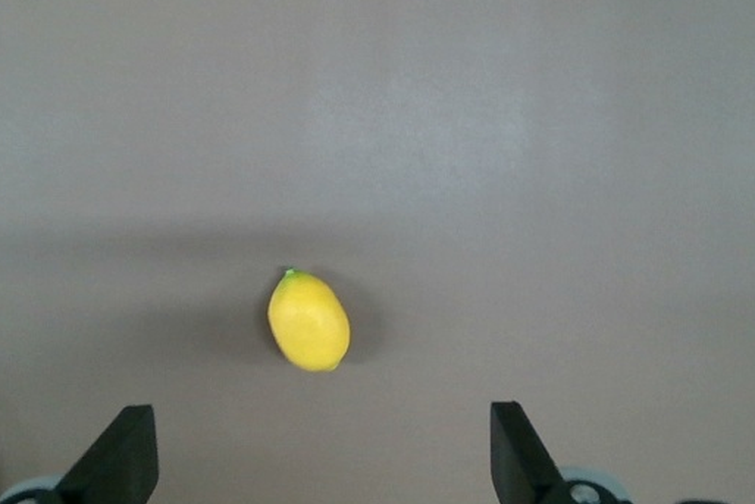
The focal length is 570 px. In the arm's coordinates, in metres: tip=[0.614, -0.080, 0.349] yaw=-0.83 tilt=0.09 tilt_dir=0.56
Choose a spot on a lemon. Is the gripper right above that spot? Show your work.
Lemon: at (307, 318)
Where the gripper would land: (340, 260)
Gap right in the picture: about -0.027 m
Gap up in the picture: about -0.042 m
Picture right, in the arm's axes = (cos(yaw), sin(yaw)) = (cos(-0.83), sin(-0.83)) = (0.675, -0.738)
Picture up, in the arm's axes = (-sin(yaw), cos(yaw)) = (0.738, 0.675)
Move = gap right * picture right + gap up * picture up = -0.027 * (0.675, -0.738) + (-0.042) * (0.738, 0.675) = (-0.049, -0.008) m
Goal = tip + move = (0.614, -0.080) + (-0.049, -0.008) = (0.565, -0.088) m
Length of the move = sqrt((-0.049)^2 + (-0.008)^2) = 0.050 m
Lined up (within 0.02 m)? 0.050 >= 0.02, so no
